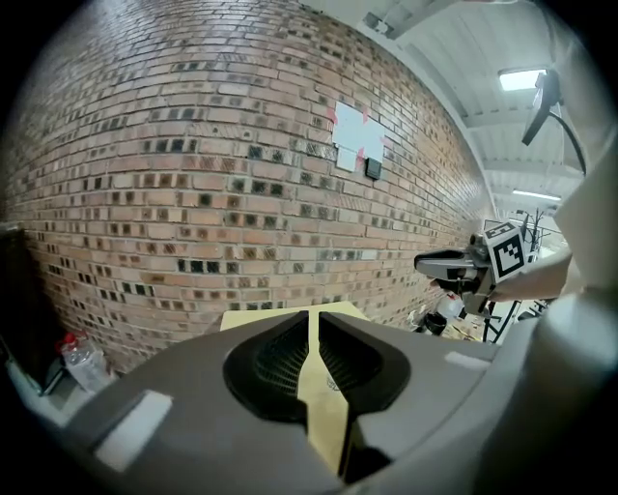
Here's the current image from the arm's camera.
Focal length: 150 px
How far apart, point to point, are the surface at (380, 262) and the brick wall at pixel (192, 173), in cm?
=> The surface at (380, 262) and the brick wall at pixel (192, 173) are 96.8 centimetres apart.
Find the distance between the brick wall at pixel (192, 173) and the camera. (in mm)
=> The camera sees the brick wall at pixel (192, 173) at a depth of 381 millimetres.
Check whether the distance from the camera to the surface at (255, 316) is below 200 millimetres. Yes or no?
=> No.
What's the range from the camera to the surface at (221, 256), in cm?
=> The range from the camera to the surface at (221, 256) is 48.2 centimetres.
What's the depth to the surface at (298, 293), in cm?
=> The surface at (298, 293) has a depth from the camera of 63.9 centimetres.
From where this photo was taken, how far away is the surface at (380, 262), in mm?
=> The z-distance from the camera to the surface at (380, 262) is 795 millimetres.
